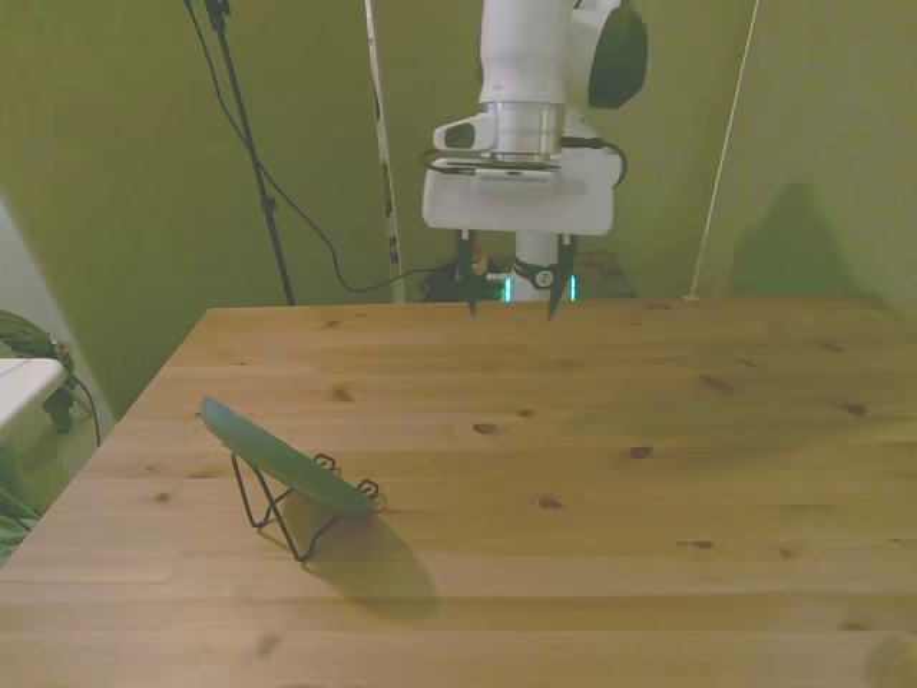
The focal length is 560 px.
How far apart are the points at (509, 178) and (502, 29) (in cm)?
13.4
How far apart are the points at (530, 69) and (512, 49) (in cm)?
2.4
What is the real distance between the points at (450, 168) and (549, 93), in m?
0.120
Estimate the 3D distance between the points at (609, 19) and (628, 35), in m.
0.029
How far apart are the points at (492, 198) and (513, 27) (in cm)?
15.5
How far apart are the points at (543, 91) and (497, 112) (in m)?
0.046
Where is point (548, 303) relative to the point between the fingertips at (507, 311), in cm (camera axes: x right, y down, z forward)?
4.2, -0.8, -2.3
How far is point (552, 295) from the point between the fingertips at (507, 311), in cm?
5.5
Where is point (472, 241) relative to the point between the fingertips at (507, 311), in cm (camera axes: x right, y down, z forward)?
-4.2, -7.5, -3.1
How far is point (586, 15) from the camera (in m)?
0.579
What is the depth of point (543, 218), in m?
0.577
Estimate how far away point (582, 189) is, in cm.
56.4
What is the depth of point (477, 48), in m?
0.582
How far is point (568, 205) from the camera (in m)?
0.569
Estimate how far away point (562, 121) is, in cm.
54.7
